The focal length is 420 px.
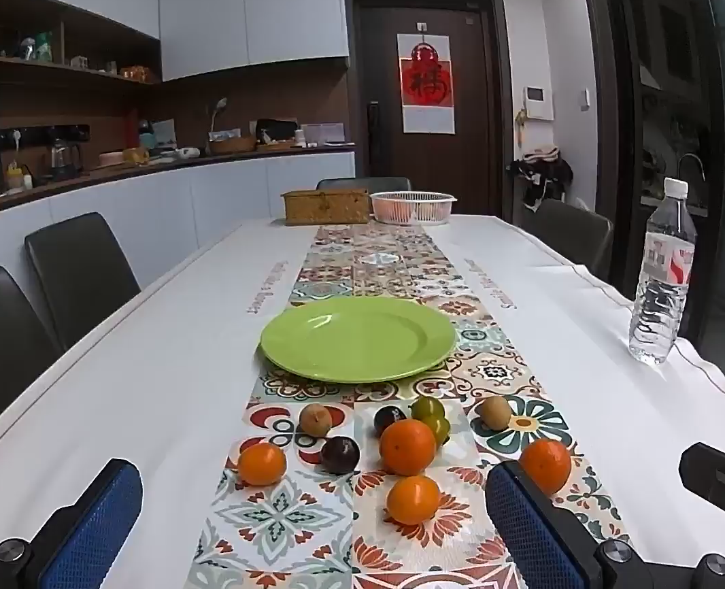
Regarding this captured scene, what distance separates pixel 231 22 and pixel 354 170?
1074mm

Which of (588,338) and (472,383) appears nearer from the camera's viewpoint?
(472,383)

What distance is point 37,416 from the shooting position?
1.085 ft

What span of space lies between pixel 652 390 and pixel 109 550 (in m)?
0.493

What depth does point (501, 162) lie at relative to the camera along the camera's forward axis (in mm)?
2475

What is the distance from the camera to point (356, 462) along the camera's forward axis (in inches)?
11.21

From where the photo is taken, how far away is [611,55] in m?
1.576

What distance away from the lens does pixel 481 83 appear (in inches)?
94.71

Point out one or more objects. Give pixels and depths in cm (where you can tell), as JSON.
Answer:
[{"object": "woven box", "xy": [327, 207], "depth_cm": 123.8}, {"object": "water bottle", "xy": [662, 275]}, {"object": "empty green plate", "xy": [358, 339], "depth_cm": 48.7}, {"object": "white basket", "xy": [414, 207], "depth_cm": 121.5}]

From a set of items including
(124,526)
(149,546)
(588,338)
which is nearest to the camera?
(124,526)

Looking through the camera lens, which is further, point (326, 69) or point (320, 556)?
point (326, 69)

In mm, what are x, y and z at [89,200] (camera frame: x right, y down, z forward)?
(-910, -351, 1181)

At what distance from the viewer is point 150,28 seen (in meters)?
1.705

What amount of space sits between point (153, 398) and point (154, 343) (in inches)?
5.74

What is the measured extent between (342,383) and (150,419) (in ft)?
0.626

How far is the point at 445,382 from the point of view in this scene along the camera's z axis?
404mm

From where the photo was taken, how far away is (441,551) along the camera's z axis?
0.712ft

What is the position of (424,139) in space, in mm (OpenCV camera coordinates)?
(410, -991, 2524)
